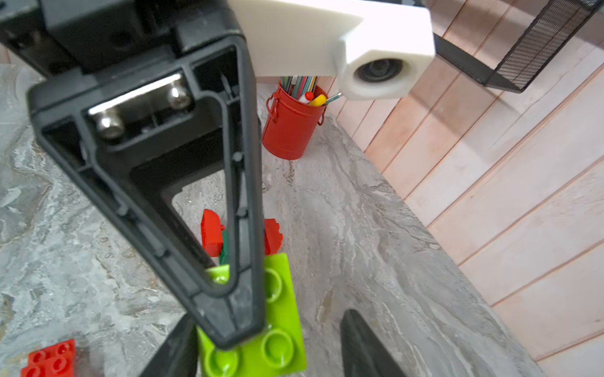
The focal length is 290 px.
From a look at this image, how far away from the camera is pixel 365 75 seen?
0.396 ft

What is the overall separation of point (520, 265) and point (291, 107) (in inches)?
16.49

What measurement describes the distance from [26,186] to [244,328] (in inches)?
15.71

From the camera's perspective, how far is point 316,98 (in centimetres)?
50.5

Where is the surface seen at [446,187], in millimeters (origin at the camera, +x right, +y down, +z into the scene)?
(259, -4, 559)

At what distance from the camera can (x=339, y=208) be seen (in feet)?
1.68

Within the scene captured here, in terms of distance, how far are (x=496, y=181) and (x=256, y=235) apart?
52.8cm

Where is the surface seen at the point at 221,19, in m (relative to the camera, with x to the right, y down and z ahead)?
(-0.024, -0.046, 0.079)

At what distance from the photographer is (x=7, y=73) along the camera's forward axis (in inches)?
16.21

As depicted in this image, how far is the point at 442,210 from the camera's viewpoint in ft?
1.86

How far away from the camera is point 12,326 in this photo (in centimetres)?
24.2

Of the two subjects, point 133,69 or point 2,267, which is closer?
point 133,69

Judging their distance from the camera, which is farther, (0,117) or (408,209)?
(408,209)

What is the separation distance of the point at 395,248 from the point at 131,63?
1.593 ft

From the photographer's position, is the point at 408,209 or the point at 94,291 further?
the point at 408,209

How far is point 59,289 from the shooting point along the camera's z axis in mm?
273

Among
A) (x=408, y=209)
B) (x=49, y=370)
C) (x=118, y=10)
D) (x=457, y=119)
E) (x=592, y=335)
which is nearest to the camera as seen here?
(x=118, y=10)

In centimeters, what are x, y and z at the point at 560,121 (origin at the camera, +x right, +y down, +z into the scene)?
(35.4, -8.9, 43.1)

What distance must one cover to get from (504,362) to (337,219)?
28.0 centimetres

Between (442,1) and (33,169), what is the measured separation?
67.9 cm

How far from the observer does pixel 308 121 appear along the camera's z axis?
19.70 inches

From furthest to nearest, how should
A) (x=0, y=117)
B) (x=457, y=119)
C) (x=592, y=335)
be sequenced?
(x=457, y=119) > (x=592, y=335) > (x=0, y=117)

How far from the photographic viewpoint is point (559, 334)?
0.46m
